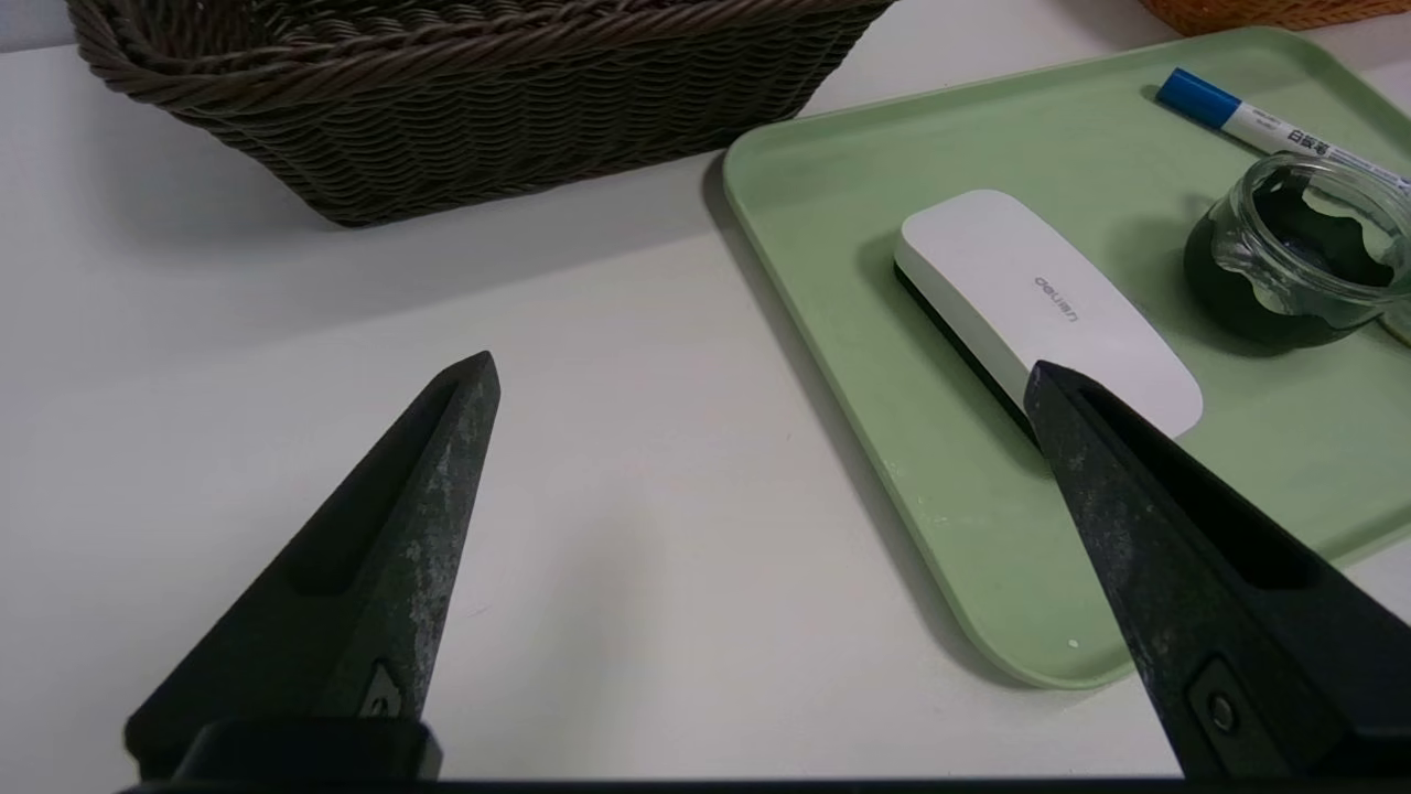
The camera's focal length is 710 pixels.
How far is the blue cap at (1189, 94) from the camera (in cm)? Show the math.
True size ~ 3.7 cm
Opposite edges: (1165, 82), (1230, 116)
Apparent size = sqrt((1230 - 1165)**2 + (116 - 82)**2) = 73 px
Depth = focal length * true size / apparent size = 710 * 3.7 / 73 = 36.0 cm
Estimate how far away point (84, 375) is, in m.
0.263
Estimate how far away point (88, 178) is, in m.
0.312
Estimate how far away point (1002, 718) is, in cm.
22.6
